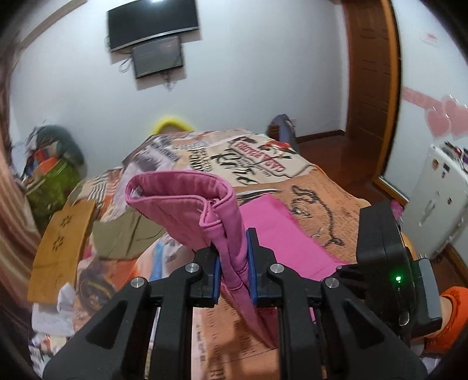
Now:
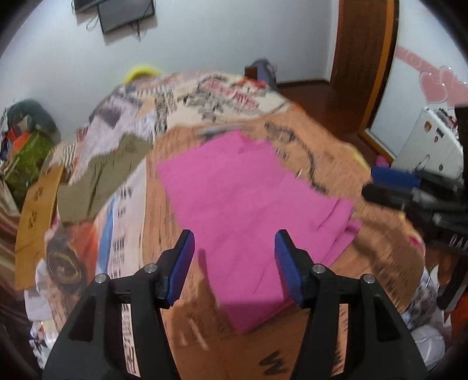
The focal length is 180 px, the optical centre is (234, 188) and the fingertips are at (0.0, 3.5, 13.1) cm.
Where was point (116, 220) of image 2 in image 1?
[165, 266]
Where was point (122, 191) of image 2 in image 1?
[170, 239]
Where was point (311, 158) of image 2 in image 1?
[330, 215]
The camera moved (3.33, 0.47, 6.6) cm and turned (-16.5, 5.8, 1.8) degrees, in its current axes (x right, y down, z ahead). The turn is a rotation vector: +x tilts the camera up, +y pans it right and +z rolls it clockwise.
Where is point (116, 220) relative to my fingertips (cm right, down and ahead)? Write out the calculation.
Match in image 1: (165, 266)
Lens distortion: too large to triangulate
Depth ≈ 22.6 cm
Right of the camera ≈ -17.8 cm
Down from the camera ≈ 4.9 cm
From the fingertips = (right, down, depth) − fingertips = (-17.8, 4.9, 22.6) − (0.0, 3.5, 13.1) = (-17.8, 1.4, 9.5) cm
Between the fingers? no
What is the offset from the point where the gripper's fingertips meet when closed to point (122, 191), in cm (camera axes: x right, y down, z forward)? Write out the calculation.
Match in image 1: (170, 239)
Lens distortion: too large to triangulate
Depth ≈ 25.6 cm
Right of the camera ≈ -18.6 cm
Down from the camera ≈ 0.4 cm
From the fingertips = (right, down, depth) − fingertips = (-18.6, 0.4, 25.6) − (0.0, 3.5, 13.1) = (-18.6, -3.1, 12.5) cm
Between the fingers? no
